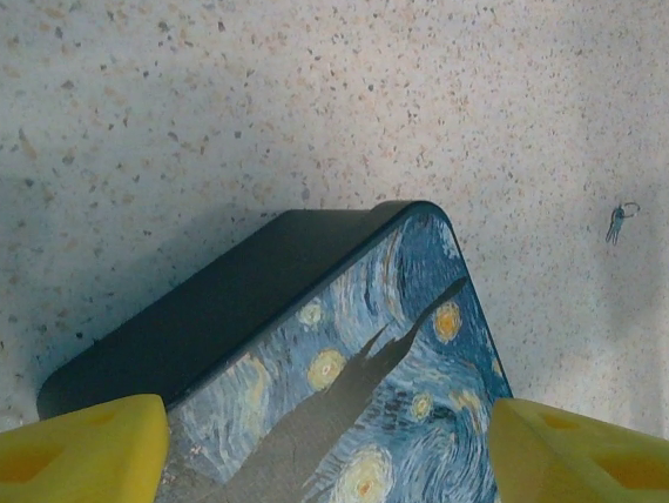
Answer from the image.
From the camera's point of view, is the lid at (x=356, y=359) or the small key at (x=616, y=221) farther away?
the small key
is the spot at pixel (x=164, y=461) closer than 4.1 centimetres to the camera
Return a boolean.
false
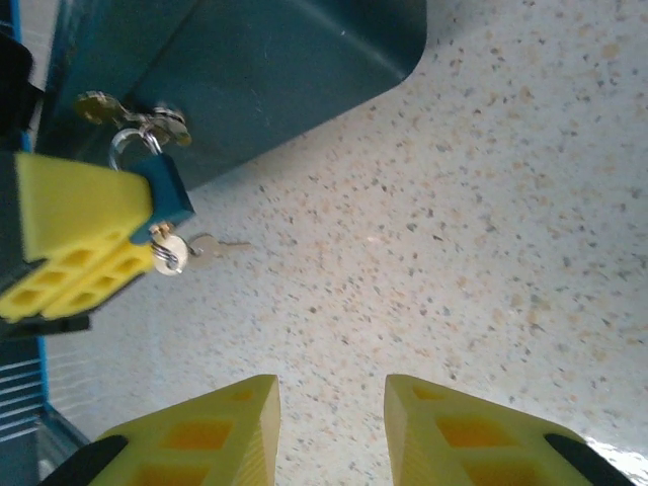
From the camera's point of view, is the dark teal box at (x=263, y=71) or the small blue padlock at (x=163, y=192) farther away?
the small blue padlock
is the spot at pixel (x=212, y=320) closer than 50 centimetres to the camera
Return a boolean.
true
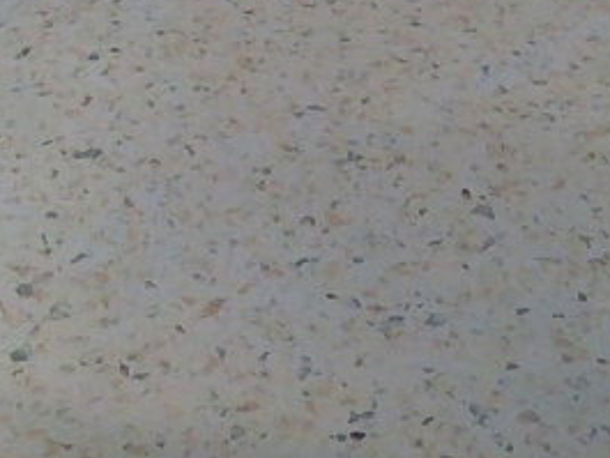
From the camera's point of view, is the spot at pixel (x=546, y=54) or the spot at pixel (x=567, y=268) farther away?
the spot at pixel (x=546, y=54)
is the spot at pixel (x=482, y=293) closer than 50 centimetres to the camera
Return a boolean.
true
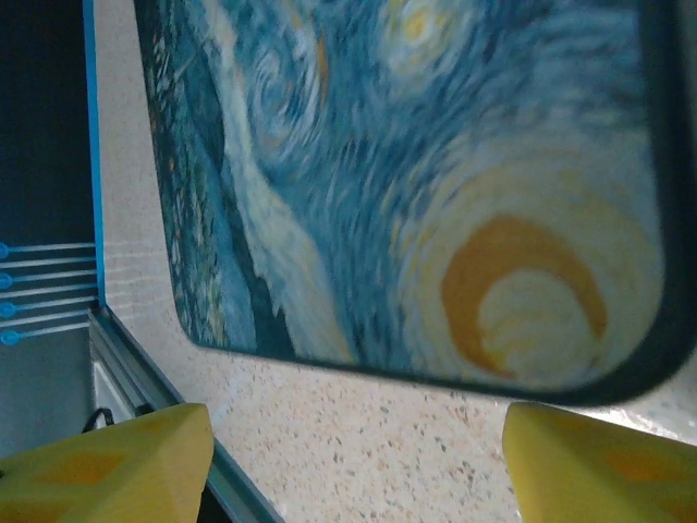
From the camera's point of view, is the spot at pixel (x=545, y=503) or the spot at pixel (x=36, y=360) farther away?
the spot at pixel (x=36, y=360)
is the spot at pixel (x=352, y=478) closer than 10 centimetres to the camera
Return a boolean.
false
